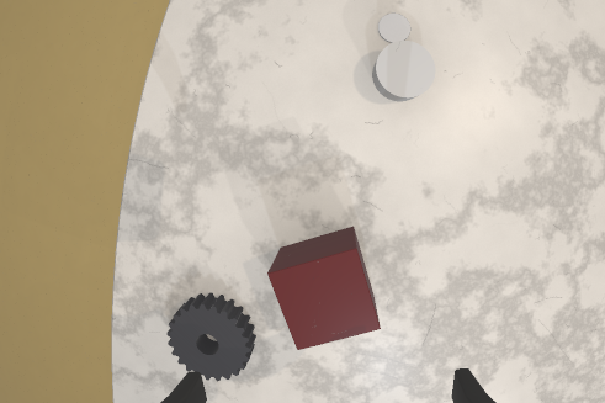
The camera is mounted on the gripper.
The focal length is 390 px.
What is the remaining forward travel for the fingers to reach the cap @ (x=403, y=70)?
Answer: 9.2 cm
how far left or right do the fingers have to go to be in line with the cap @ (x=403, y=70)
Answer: 3.8 cm to the right
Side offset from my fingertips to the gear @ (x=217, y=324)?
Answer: 7.8 cm to the left
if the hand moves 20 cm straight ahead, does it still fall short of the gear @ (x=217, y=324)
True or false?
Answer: False
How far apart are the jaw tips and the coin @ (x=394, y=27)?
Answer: 20.3 cm
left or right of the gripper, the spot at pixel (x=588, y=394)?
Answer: Right
